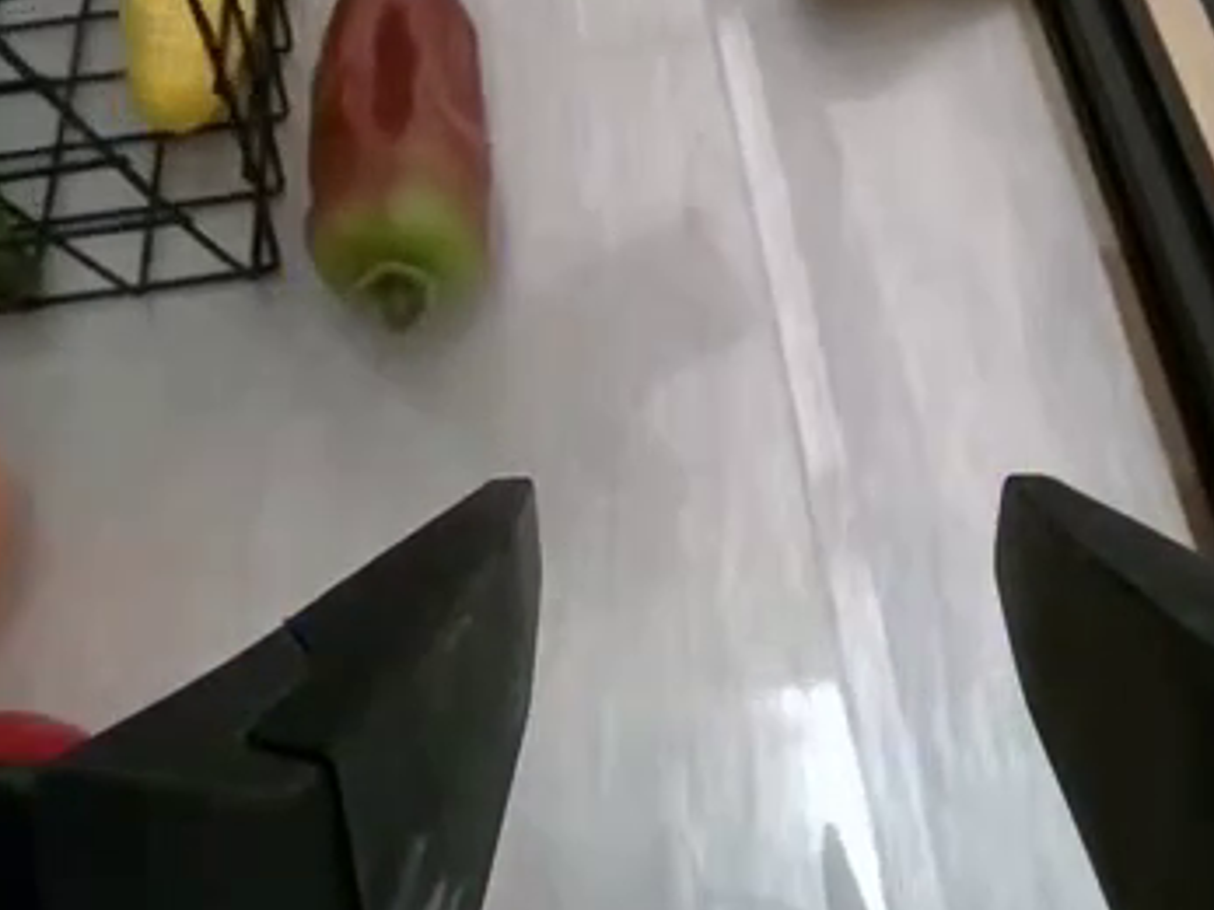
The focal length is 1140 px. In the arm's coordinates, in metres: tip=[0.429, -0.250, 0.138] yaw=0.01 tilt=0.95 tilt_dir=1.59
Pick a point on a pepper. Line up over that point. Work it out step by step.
Pepper: at (397, 103)
Where the gripper would land: (729, 820)
Offset right in the picture ~ -0.076 m
Offset up in the picture ~ 0.150 m
Picture right, in the arm's axes = (cos(yaw), sin(yaw)) = (cos(0.01), sin(0.01)) = (1.000, 0.010)
Picture up, in the arm's axes = (-sin(yaw), cos(yaw)) = (-0.010, 1.000)
Move = offset right * picture right + offset up * picture up = -0.076 * (1.000, 0.010) + 0.150 * (-0.010, 1.000) = (-0.077, 0.149) m
New position = tip + move = (0.429, -0.250) + (-0.077, 0.149) = (0.352, -0.101) m
Length of the move = sqrt((-0.077)**2 + 0.149**2) = 0.168 m
Lined up to begin with (within 0.02 m)? 0.168 >= 0.02, so no
